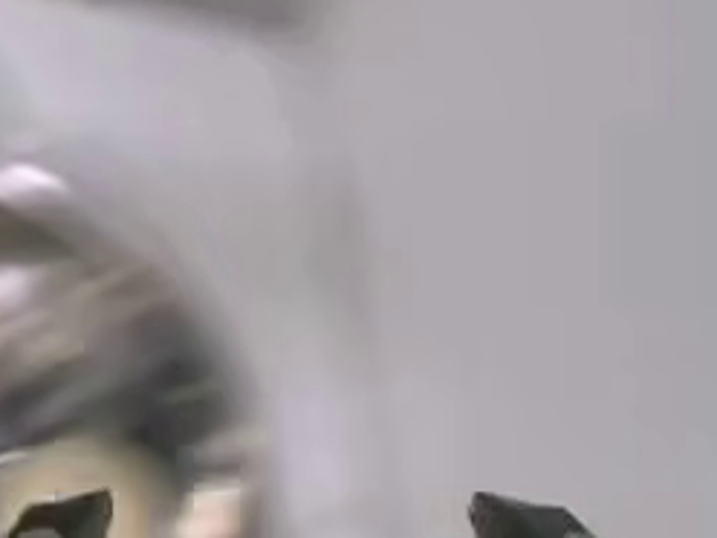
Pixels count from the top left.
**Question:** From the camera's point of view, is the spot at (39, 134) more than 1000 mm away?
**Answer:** nope

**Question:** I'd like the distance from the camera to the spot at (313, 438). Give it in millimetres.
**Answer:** 633 mm

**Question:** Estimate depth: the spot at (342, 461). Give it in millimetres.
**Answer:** 633 mm

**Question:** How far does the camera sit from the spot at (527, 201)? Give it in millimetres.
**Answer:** 626 mm

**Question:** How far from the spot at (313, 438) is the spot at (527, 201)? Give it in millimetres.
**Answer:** 206 mm

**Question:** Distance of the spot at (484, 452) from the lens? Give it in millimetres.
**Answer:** 621 mm

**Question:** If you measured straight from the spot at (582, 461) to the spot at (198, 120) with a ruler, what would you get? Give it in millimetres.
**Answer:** 398 mm

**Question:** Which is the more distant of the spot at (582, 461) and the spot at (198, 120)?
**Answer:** the spot at (198, 120)

